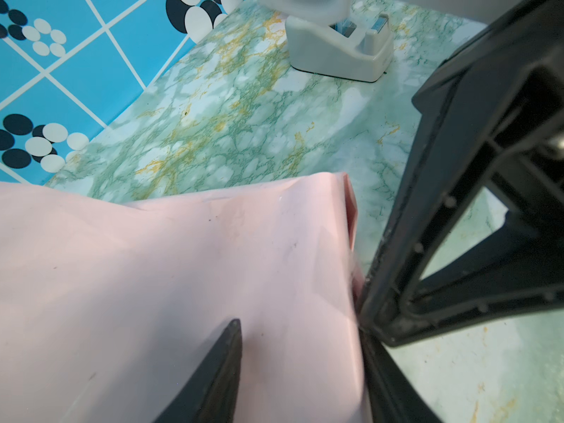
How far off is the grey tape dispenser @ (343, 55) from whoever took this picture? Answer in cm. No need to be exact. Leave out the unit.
23
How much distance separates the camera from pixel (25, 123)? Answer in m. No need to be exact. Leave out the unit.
0.32
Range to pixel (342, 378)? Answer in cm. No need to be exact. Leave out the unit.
8
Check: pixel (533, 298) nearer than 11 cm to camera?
Yes.
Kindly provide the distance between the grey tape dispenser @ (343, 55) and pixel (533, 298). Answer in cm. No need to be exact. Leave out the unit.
25
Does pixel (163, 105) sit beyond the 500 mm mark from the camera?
No.
